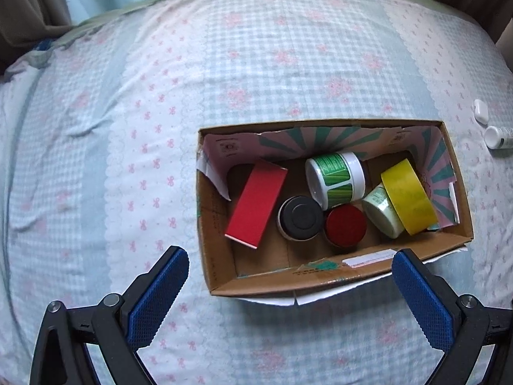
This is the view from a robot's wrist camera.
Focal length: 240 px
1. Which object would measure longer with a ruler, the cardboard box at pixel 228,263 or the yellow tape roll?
cardboard box
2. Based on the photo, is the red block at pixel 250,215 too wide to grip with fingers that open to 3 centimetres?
yes
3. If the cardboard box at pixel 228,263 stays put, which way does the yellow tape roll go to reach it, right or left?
left
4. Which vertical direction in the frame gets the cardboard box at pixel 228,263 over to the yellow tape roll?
up
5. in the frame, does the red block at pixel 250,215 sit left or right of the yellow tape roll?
left
